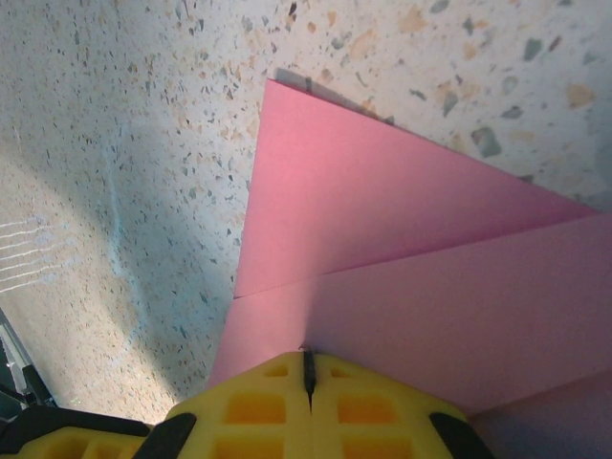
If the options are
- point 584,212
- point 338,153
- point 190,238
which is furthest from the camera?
point 190,238

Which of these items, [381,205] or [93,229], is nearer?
[381,205]

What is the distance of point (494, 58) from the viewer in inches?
2.02

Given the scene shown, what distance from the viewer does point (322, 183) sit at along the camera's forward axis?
76 mm

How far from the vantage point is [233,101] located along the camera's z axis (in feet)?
0.294

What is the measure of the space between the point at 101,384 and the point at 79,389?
0.249 feet

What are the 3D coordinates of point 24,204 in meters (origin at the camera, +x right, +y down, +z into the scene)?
(-0.205, -0.021, 0.269)

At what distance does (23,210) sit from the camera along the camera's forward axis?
277 mm

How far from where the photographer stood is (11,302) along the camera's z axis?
449 mm

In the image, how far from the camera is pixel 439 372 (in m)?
0.069

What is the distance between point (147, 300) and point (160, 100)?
0.085 metres

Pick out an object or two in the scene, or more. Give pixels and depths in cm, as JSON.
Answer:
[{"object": "paper", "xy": [383, 220], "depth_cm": 6.9}]

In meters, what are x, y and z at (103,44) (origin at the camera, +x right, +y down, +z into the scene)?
(-0.070, -0.065, 0.127)

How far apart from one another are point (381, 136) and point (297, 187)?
0.91 inches

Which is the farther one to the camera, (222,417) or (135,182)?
(135,182)

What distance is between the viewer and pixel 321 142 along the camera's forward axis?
7.4cm

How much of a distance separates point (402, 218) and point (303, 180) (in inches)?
0.93

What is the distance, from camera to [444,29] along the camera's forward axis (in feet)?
0.179
